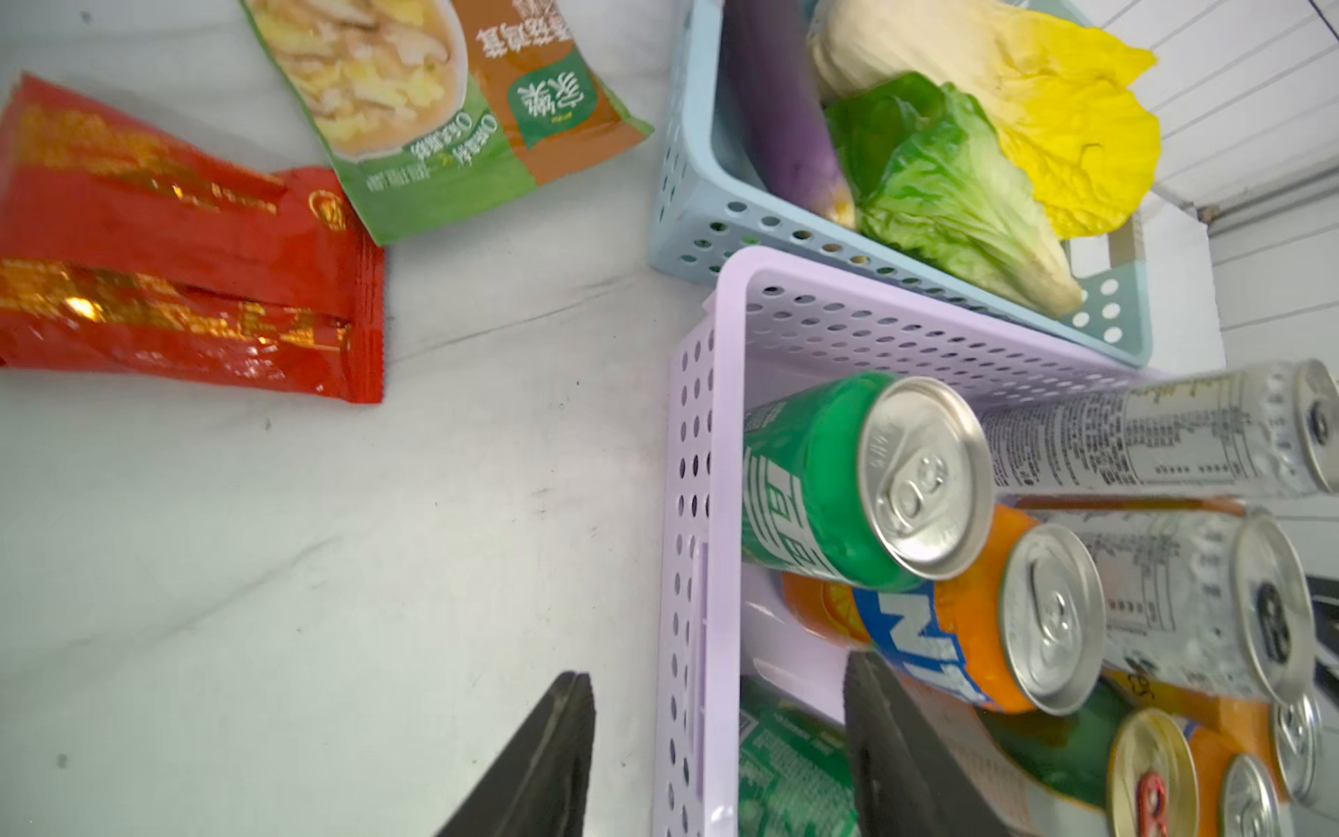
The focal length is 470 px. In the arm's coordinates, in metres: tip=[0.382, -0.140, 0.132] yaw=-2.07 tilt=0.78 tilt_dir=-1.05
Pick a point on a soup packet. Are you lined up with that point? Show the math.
Soup packet: pixel (457, 106)
Spot straight below the gripper: (562, 594)
Offset right in the image ≈ -0.053 m
Offset up in the image ≈ 0.182 m
Image right, in the arm's axes = (cos(yaw), sin(yaw)) = (cos(-2.07), sin(-2.07)) = (-0.479, -0.878)
Image up, in the arm's axes = (-sin(yaw), cos(yaw)) = (0.878, -0.479)
Move = offset right · image right + offset up · image up = -0.053 · (-0.479, -0.878) + 0.182 · (0.878, -0.479) = (0.185, -0.041) m
Goal = tip + move = (0.382, -0.140) + (0.185, -0.041) = (0.567, -0.181) m
Distance to move = √(0.185² + (-0.041)²) = 0.189 m
Lined up (within 0.02 m)? 0.189 ≥ 0.02, so no
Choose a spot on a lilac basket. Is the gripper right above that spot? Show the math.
Lilac basket: pixel (802, 323)
Spot straight below the gripper: (562, 594)
Offset right in the image ≈ 0.085 m
Offset up in the image ≈ 0.105 m
Image right, in the arm's axes = (cos(yaw), sin(yaw)) = (cos(-2.07), sin(-2.07)) = (-0.479, -0.878)
Image up, in the arm's axes = (-sin(yaw), cos(yaw)) = (0.878, -0.479)
Move = offset right · image right + offset up · image up = 0.085 · (-0.479, -0.878) + 0.105 · (0.878, -0.479) = (0.051, -0.125) m
Goal = tip + move = (0.382, -0.140) + (0.051, -0.125) = (0.433, -0.265) m
Distance to move = √(0.051² + (-0.125)²) = 0.135 m
Lined up (within 0.02 m)? 0.135 ≥ 0.02, so no
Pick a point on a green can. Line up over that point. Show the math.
Green can: pixel (867, 455)
Spot straight below the gripper: (562, 594)
Offset right in the image ≈ 0.058 m
Offset up in the image ≈ 0.046 m
Image right, in the arm's axes = (cos(yaw), sin(yaw)) = (cos(-2.07), sin(-2.07)) = (-0.479, -0.878)
Image up, in the arm's axes = (-sin(yaw), cos(yaw)) = (0.878, -0.479)
Move = offset right · image right + offset up · image up = 0.058 · (-0.479, -0.878) + 0.046 · (0.878, -0.479) = (0.013, -0.073) m
Goal = tip + move = (0.382, -0.140) + (0.013, -0.073) = (0.395, -0.213) m
Distance to move = √(0.013² + (-0.073)²) = 0.074 m
Already lined up (within 0.02 m)? 0.074 ≥ 0.02, so no
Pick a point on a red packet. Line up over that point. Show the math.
Red packet: pixel (183, 266)
Spot straight below the gripper: (562, 594)
Offset right in the image ≈ -0.121 m
Offset up in the image ≈ 0.100 m
Image right, in the arm's axes = (cos(yaw), sin(yaw)) = (cos(-2.07), sin(-2.07)) = (-0.479, -0.878)
Image up, in the arm's axes = (-sin(yaw), cos(yaw)) = (0.878, -0.479)
Move = offset right · image right + offset up · image up = -0.121 · (-0.479, -0.878) + 0.100 · (0.878, -0.479) = (0.146, 0.058) m
Goal = tip + move = (0.382, -0.140) + (0.146, 0.058) = (0.528, -0.082) m
Distance to move = √(0.146² + 0.058²) = 0.157 m
Already lined up (within 0.02 m)? 0.157 ≥ 0.02, so no
